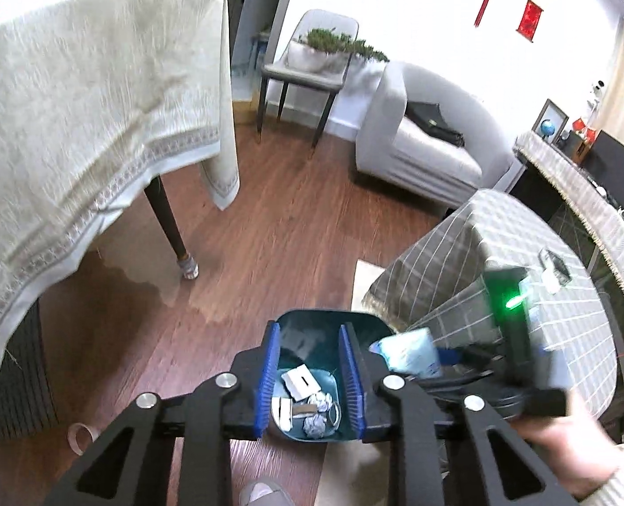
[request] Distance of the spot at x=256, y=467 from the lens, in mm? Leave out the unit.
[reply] 466
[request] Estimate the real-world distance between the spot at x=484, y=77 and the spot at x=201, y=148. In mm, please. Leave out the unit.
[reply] 1770
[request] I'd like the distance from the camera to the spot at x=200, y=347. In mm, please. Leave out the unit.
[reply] 630
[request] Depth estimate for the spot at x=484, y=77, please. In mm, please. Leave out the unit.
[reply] 1186
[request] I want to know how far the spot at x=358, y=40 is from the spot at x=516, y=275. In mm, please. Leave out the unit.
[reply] 1705
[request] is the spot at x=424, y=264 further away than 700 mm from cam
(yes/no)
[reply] no
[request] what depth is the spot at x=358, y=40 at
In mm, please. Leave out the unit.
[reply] 1241
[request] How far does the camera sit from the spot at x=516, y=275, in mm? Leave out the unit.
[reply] 135
